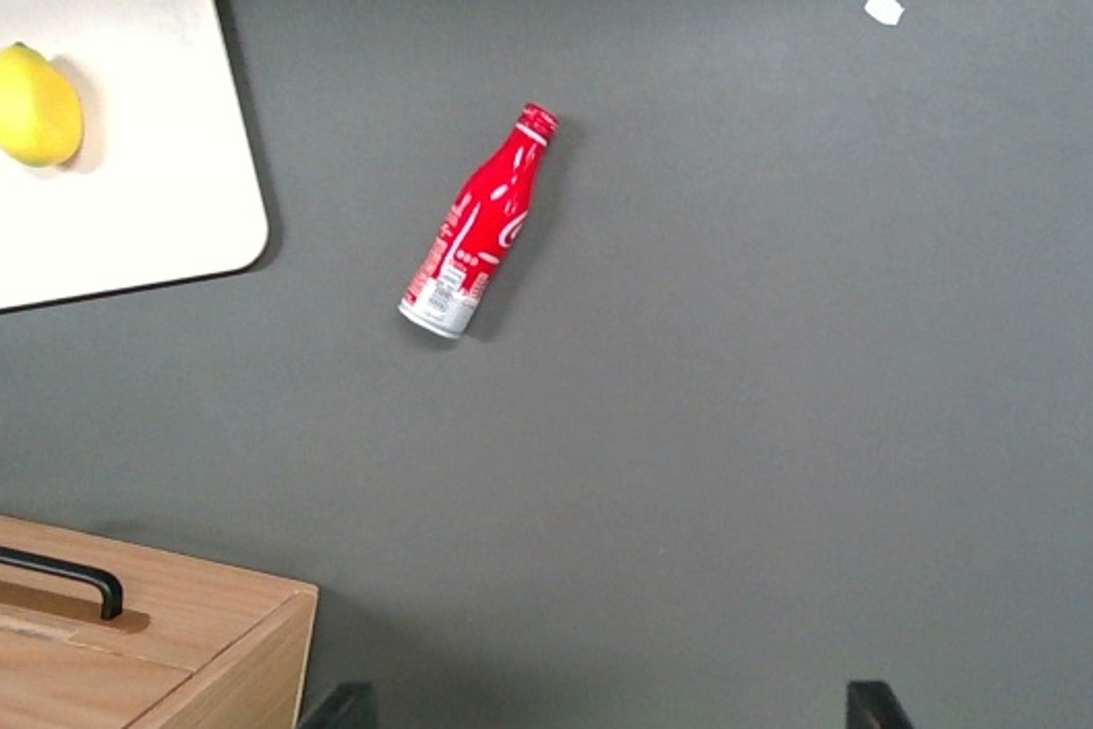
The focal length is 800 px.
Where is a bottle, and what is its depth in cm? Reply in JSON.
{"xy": [489, 210], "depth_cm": 60.3}
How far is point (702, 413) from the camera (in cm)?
68.1
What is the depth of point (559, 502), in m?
0.69
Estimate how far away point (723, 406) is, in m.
0.68
